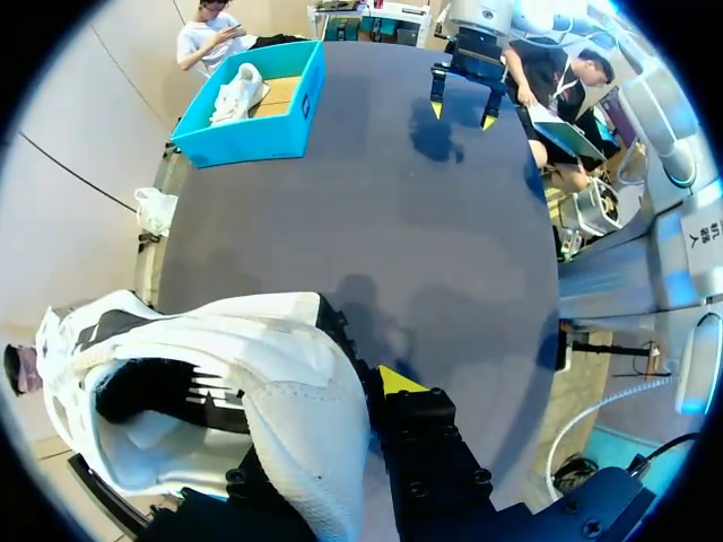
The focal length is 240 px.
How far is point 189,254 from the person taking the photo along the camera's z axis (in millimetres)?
442

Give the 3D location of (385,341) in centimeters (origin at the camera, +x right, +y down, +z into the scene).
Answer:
(4.7, 12.0, 42.4)

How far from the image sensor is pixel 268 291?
43.4 centimetres

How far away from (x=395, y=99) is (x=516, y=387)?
787 millimetres

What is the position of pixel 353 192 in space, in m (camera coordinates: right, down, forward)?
(-0.014, -0.171, 0.470)

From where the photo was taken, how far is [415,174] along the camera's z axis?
48.1 cm

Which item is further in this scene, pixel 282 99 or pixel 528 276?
pixel 282 99

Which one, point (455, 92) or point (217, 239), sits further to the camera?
point (455, 92)

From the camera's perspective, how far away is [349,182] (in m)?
0.474

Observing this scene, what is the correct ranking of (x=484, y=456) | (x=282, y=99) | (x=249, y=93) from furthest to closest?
(x=282, y=99), (x=249, y=93), (x=484, y=456)

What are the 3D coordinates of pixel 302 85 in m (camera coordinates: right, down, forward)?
(-0.119, -0.395, 0.367)

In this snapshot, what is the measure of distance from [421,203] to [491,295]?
24.0 cm

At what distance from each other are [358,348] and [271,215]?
0.316 m

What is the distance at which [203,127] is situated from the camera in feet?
1.444

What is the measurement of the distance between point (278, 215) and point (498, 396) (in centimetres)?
60.8

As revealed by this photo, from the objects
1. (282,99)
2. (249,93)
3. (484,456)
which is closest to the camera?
(484,456)

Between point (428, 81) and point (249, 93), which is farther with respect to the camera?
point (428, 81)

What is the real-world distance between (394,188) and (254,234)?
306 millimetres

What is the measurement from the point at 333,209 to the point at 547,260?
20.61 inches

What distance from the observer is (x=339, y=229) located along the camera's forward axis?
45.6 cm

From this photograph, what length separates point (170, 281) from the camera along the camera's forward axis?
430 mm

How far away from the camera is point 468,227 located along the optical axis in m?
0.464

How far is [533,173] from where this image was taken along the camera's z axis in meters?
0.497
